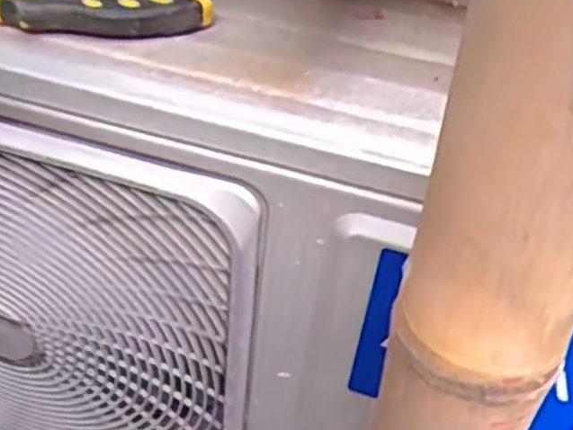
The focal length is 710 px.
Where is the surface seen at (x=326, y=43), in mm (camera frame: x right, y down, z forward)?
(26, -110, 456)

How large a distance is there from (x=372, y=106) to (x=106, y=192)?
0.564ft

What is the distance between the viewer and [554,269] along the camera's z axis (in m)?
0.227

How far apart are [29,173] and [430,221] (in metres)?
0.293

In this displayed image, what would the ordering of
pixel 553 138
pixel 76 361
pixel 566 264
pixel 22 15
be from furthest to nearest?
pixel 76 361 > pixel 22 15 > pixel 566 264 > pixel 553 138

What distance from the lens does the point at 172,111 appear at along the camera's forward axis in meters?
0.403

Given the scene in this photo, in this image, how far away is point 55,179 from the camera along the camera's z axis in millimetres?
446

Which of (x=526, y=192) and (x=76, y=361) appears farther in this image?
(x=76, y=361)

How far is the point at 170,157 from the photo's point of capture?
0.418 m

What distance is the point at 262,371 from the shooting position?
20.81 inches

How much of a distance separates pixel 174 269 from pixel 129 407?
207 millimetres

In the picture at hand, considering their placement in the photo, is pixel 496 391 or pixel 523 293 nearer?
pixel 523 293

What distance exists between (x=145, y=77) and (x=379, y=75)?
142 millimetres

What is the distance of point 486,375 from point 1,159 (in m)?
0.328

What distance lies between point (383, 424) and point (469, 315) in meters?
0.100

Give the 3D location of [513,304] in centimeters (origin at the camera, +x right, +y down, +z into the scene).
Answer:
(7.5, 3.0, 23.9)

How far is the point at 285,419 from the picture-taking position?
582 millimetres

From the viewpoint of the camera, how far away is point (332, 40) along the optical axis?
45.8 centimetres

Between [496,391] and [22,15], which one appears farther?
[22,15]

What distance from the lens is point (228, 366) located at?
0.527 meters

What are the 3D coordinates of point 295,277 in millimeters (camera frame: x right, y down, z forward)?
(6, 39, 447)

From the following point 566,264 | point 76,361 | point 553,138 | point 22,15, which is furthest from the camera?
point 76,361

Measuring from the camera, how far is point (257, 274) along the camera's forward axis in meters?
0.460
